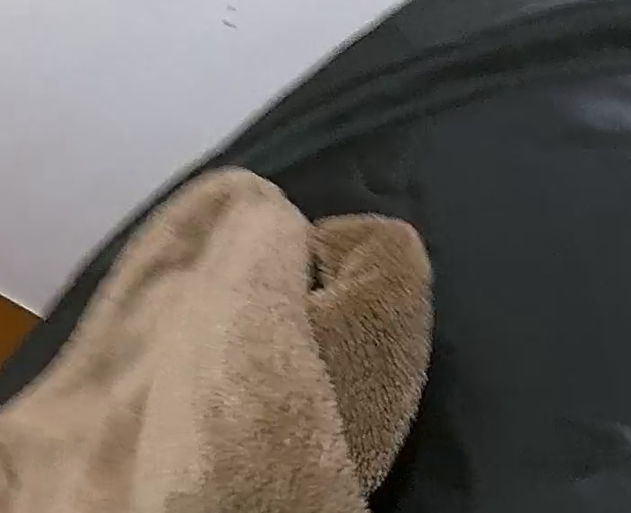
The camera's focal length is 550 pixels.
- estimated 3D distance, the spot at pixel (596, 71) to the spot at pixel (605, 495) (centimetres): 14.8
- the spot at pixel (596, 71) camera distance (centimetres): 17.6
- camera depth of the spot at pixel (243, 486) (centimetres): 7.5
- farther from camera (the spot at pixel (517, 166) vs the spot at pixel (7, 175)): spot at pixel (7, 175)
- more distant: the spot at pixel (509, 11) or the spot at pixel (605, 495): spot at pixel (509, 11)
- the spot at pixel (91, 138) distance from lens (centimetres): 145.1
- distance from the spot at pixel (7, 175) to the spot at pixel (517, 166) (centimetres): 164.4
